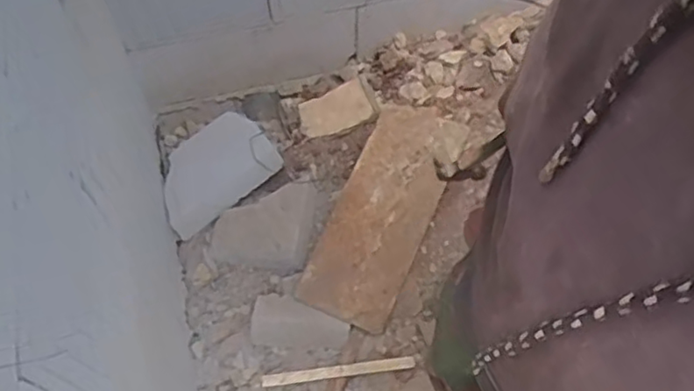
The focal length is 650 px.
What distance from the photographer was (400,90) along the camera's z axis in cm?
165.4

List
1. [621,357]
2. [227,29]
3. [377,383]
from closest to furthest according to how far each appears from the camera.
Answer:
[621,357] < [377,383] < [227,29]

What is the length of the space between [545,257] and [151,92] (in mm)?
1465

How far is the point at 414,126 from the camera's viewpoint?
4.910 feet

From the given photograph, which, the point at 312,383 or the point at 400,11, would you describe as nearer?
the point at 312,383

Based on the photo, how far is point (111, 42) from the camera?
1.453 meters

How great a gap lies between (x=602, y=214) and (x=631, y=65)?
6.7 cm

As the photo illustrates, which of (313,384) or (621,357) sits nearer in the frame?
(621,357)

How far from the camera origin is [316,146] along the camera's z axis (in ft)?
5.321

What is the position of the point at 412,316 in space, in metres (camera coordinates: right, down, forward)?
(0.136, 0.253, 1.348)

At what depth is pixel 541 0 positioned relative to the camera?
5.653ft

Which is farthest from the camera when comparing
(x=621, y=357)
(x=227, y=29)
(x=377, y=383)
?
(x=227, y=29)

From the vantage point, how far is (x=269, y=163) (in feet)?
5.005

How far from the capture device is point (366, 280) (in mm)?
1354

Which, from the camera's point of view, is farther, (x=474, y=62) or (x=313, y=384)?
(x=474, y=62)

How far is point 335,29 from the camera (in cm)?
165.4

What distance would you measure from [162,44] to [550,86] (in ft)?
4.466

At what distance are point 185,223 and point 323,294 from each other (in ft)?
1.228

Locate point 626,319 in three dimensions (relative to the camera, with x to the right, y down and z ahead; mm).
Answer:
(111, 49, 257)

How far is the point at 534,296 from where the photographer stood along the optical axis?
0.328 meters

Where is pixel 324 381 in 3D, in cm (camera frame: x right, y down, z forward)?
(-4.6, 37.9, 132.0)

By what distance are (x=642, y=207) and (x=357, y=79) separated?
1.459 metres

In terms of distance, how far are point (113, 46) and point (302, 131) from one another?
48.7 cm
